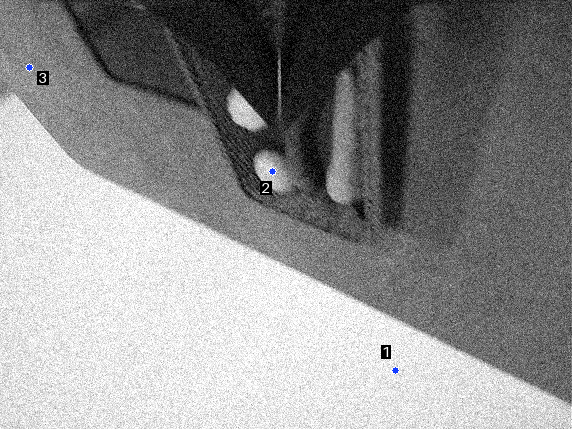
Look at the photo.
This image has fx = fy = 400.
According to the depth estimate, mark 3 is 80 cm from the camera.
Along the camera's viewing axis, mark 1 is 68 cm out.
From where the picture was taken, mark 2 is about 47 cm away.
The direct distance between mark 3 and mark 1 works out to 89 cm.
